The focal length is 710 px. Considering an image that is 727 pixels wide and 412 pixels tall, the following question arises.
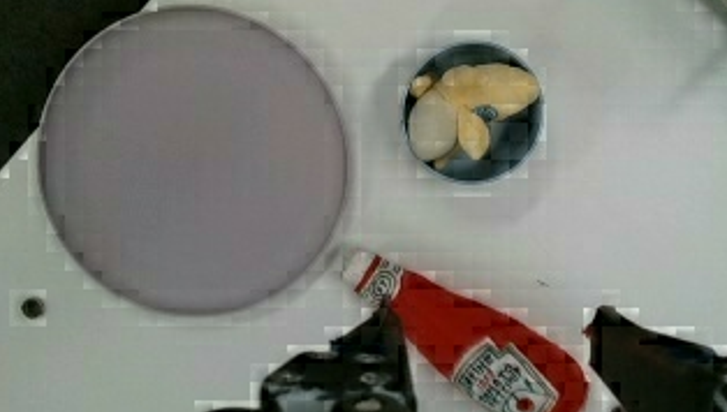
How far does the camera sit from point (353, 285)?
579 millimetres

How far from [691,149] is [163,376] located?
47.9 centimetres

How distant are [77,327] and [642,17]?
53.5cm

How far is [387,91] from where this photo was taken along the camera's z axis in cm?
59.6

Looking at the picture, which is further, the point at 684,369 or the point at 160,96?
the point at 160,96

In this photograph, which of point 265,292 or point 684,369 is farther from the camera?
point 265,292

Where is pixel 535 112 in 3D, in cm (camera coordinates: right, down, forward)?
(13.9, -7.5, 57.4)

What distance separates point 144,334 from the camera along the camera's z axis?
1.914 ft

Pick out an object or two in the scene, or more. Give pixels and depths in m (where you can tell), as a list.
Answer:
- greyish-pink plate (195, 156)
- ketchup (468, 348): 0.560 m

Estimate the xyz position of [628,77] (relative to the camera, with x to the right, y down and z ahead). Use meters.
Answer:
(0.224, -0.109, 0.607)

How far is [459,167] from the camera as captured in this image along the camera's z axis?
579 mm

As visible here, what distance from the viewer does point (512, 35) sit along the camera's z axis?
60.1 cm

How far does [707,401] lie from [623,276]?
496 millimetres

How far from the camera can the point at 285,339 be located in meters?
0.586

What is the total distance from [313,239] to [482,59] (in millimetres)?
201

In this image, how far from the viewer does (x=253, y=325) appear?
1.921 feet

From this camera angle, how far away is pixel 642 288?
60.3cm
